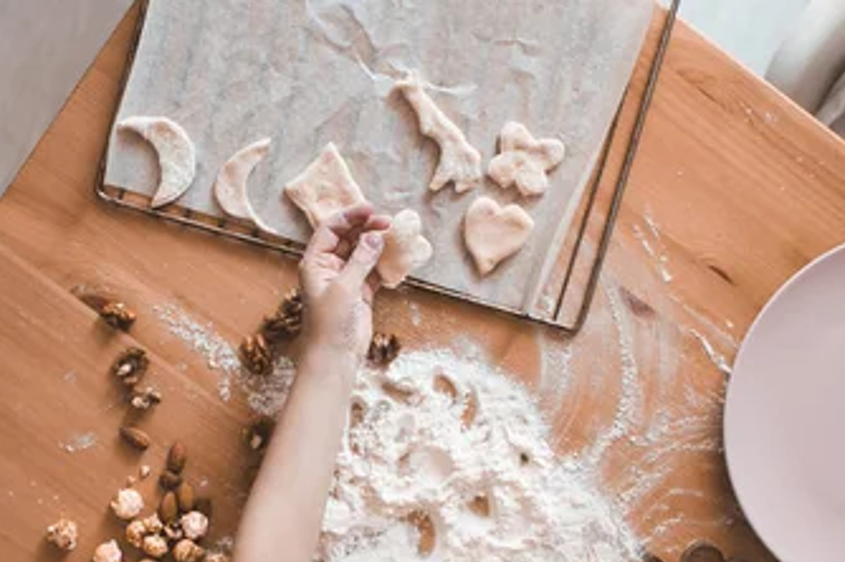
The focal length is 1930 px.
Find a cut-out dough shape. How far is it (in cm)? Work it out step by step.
Position in the image: (444, 135)
Edges: (408, 74), (469, 188)
Size in the image = √((469 − 408)² + (188 − 74)²) = 129 px
Actual size ≈ 8.8 cm
Depth = focal length × actual size ÷ size in the image = 1930 × 8.8 ÷ 129 = 131.7 cm
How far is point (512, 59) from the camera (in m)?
1.320
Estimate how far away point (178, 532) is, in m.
1.312
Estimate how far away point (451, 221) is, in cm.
132.3
